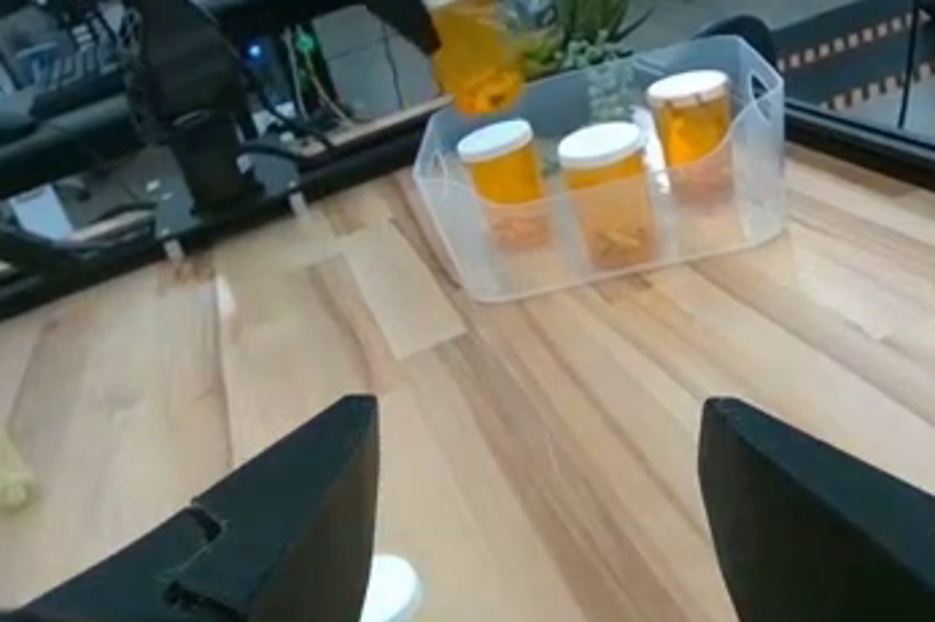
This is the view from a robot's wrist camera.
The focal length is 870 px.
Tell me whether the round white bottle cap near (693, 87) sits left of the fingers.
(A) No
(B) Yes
A
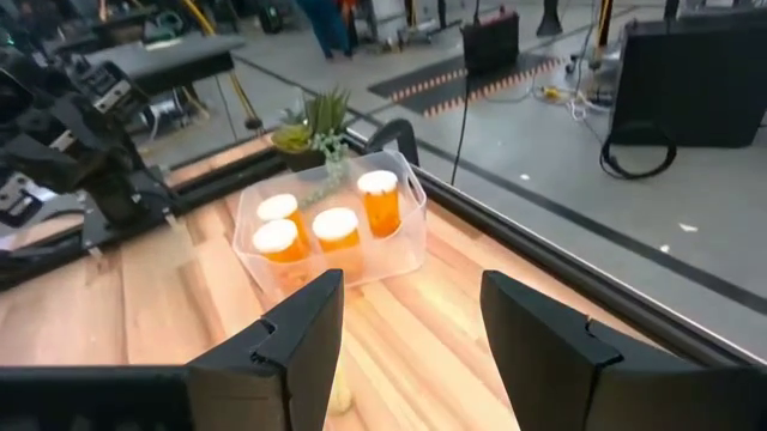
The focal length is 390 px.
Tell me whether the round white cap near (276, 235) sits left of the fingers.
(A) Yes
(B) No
A
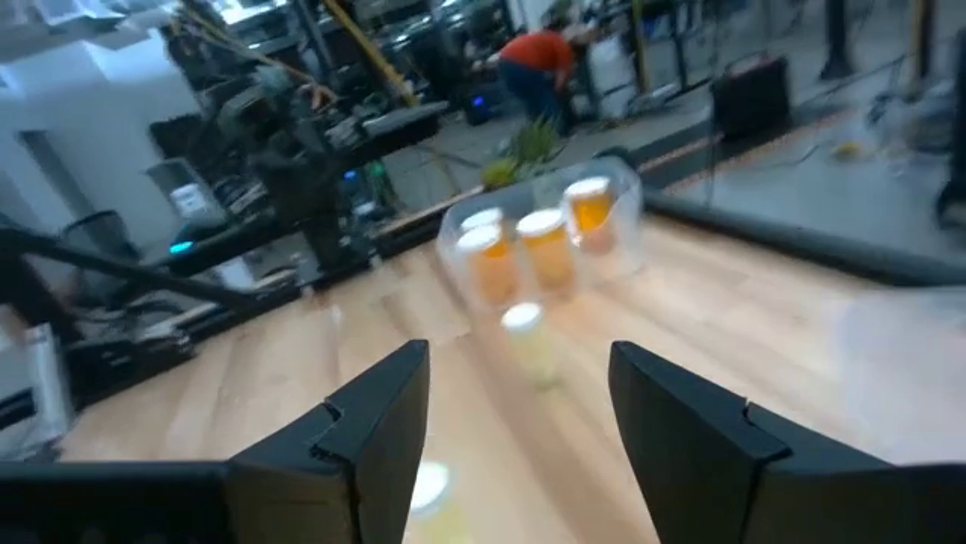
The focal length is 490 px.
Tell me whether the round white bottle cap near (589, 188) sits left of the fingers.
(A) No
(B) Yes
A
